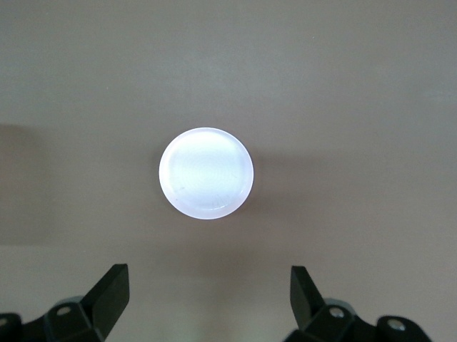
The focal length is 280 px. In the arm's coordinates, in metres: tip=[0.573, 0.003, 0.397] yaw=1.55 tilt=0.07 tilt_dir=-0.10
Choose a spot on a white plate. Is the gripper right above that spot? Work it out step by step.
White plate: at (205, 169)
Going straight down, the gripper lands at: (223, 165)
Error right in the picture ≈ -0.038 m
Error up in the picture ≈ -0.008 m
Picture right, in the arm's axes = (cos(yaw), sin(yaw)) = (cos(1.55), sin(1.55)) = (0.021, 1.000)
Picture up, in the arm's axes = (-sin(yaw), cos(yaw)) = (-1.000, 0.021)
Move = error right × picture right + error up × picture up = -0.038 × (0.021, 1.000) + (-0.008) × (-1.000, 0.021) = (0.007, -0.038) m
New position = tip + move = (0.573, 0.003) + (0.007, -0.038) = (0.580, -0.035) m
Distance to move = √(0.007² + (-0.038)²) = 0.039 m
Lined up (within 0.02 m)? 0.039 ≥ 0.02, so no
